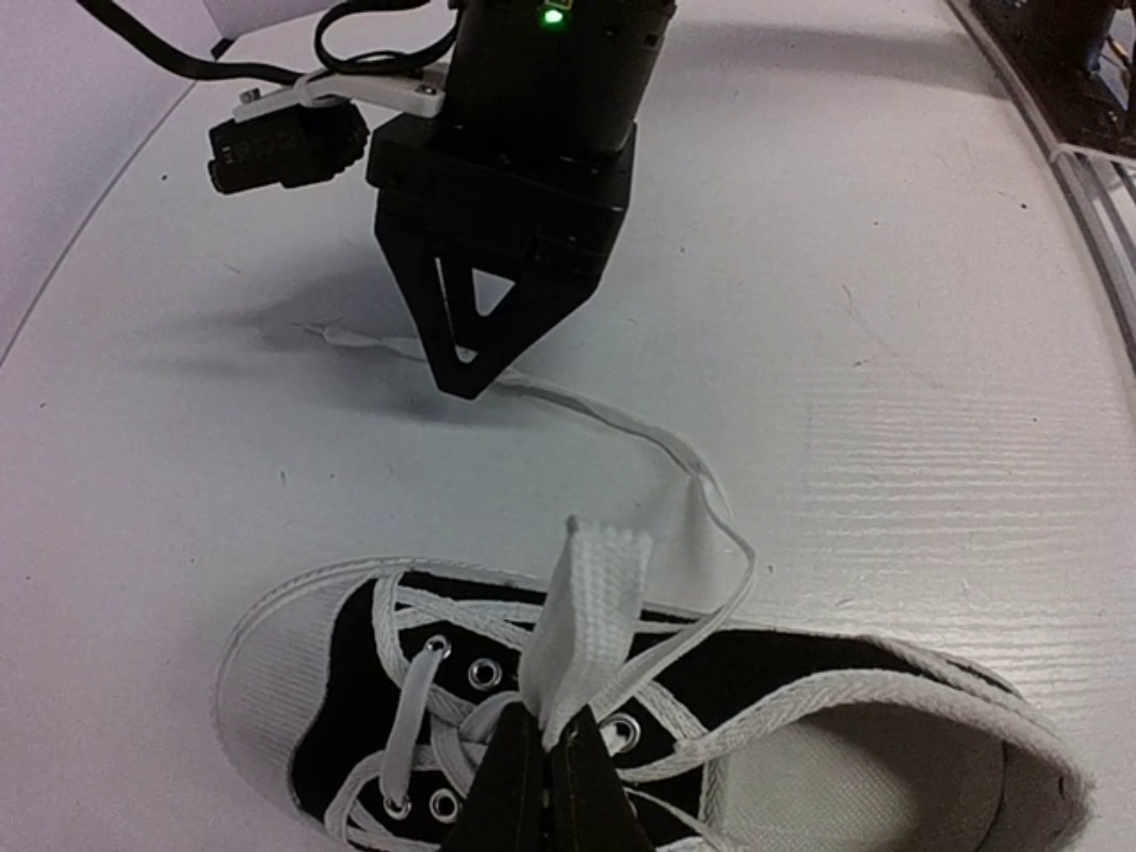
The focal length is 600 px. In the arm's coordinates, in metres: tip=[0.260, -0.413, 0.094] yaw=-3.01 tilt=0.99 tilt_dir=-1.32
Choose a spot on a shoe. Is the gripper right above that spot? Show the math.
Shoe: at (338, 684)
Spot straight below the gripper: (605, 729)
Gap right in the image ~ -0.072 m
Gap up in the image ~ 0.008 m
Image right, in the arm's axes = (cos(yaw), sin(yaw)) = (cos(-3.01), sin(-3.01)) = (-0.991, -0.131)
Image up, in the arm's axes = (-sin(yaw), cos(yaw)) = (0.131, -0.991)
Move = gap right * image right + gap up * image up = -0.072 * (-0.991, -0.131) + 0.008 * (0.131, -0.991) = (0.072, 0.002) m
New position = tip + move = (0.260, -0.413) + (0.072, 0.002) = (0.332, -0.411) m
Distance to move = sqrt(0.072**2 + 0.002**2) = 0.072 m
Lined up (within 0.02 m)? 0.072 >= 0.02, so no
